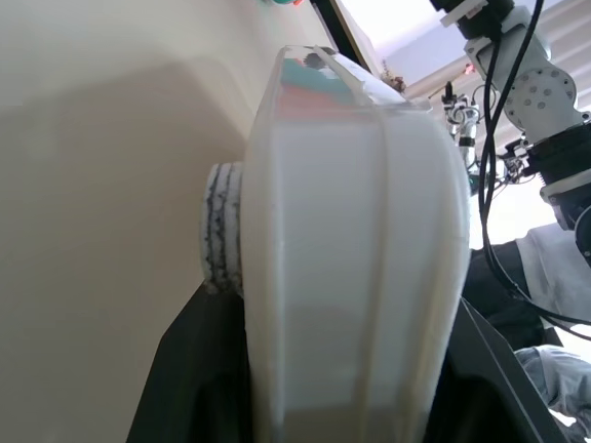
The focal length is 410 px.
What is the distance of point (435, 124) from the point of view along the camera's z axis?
61 millimetres

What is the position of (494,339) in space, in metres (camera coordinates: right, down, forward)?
(0.033, 0.020, 0.068)

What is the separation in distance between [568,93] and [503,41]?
6.9 centimetres

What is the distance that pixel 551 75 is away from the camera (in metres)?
0.339

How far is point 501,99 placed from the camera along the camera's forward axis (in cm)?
35.7

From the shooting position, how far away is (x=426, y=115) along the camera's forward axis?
62mm

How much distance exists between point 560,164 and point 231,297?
36.2 cm

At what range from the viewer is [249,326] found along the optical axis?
0.060 meters

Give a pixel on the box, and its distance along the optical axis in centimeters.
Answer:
(352, 283), 5.7 centimeters

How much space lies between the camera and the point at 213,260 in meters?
0.065

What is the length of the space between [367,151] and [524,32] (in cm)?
35.9

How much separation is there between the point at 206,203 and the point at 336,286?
0.025 meters

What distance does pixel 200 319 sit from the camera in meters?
0.069

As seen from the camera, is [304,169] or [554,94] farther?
[554,94]

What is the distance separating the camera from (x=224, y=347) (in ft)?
0.206

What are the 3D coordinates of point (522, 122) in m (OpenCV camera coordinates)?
(0.199, -0.087, 0.357)
